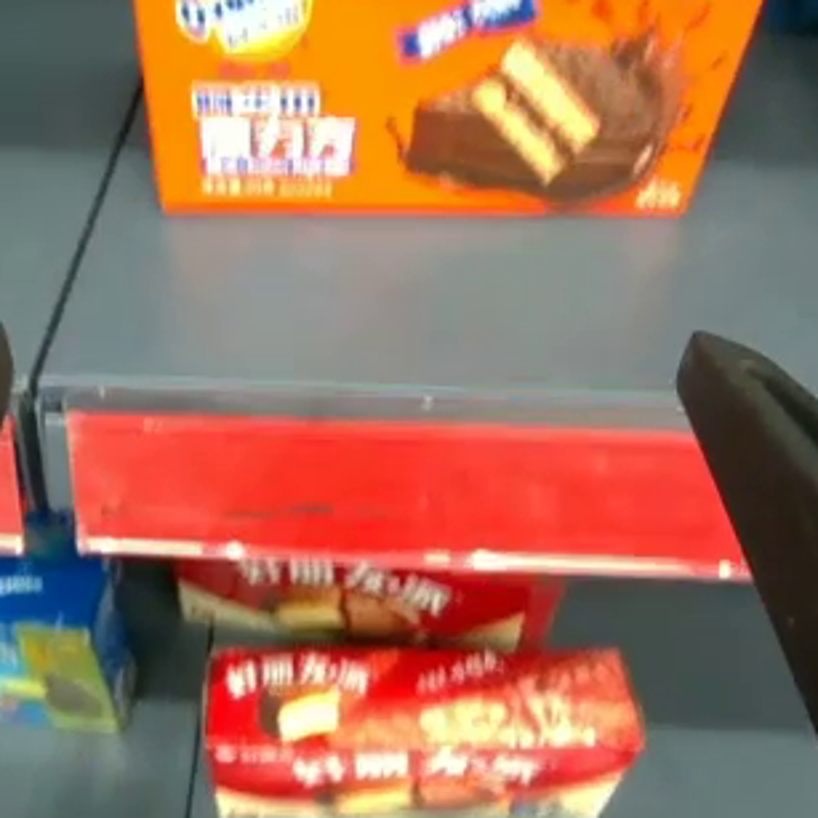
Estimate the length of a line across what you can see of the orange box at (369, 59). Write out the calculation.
Physical size ≈ 18.5 cm
Opposite edges: (142, 59), (739, 59)
Size in pixels = 739 − 142 = 597 px
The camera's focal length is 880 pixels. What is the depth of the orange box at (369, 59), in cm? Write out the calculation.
Depth = focal length × physical size ÷ size in pixels = 880 × 18.5 ÷ 597 = 27.3 cm
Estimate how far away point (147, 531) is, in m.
0.254
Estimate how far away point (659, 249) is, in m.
0.297
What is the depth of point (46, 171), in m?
0.330
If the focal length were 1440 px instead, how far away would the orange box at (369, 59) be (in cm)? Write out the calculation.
Depth = focal length × physical size ÷ size in pixels = 1440 × 18.5 ÷ 597 = 44.6 cm
